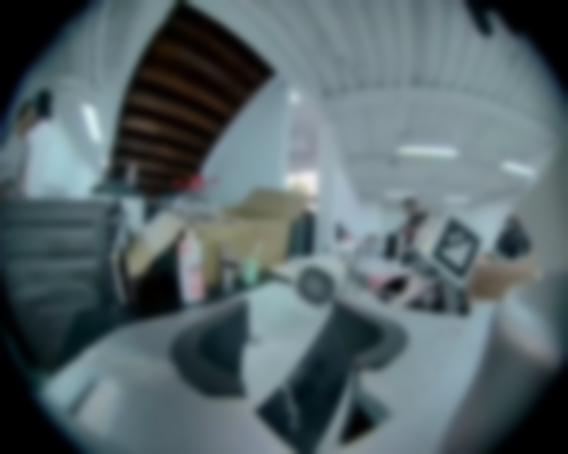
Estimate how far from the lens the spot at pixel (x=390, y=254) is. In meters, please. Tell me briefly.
Maybe 4.26 metres.
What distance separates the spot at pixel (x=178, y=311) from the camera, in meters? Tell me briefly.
It's about 0.26 metres away.
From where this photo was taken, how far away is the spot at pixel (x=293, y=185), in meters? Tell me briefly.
Estimated at 5.54 metres.
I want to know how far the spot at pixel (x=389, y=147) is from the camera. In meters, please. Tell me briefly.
It's about 2.07 metres away.
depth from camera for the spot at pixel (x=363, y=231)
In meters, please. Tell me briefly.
Roughly 4.87 metres.
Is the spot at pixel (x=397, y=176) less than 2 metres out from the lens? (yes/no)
no
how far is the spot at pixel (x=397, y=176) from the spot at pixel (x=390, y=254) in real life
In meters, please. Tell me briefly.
About 2.81 metres, straight-line.
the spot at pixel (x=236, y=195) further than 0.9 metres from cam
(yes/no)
yes
